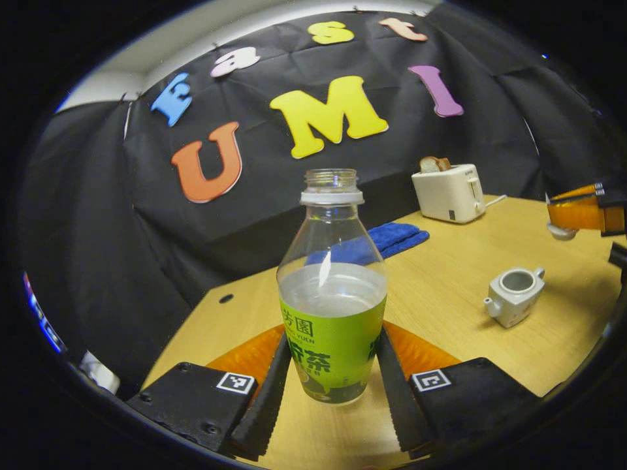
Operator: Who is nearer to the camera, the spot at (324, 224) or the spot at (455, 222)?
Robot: The spot at (324, 224)
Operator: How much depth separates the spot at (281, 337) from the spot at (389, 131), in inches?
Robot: 18.8 in
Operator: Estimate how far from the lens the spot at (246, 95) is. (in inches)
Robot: 22.4 in
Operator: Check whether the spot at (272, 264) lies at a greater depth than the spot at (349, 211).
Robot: Yes
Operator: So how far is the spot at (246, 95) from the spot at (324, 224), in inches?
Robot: 30.9 in
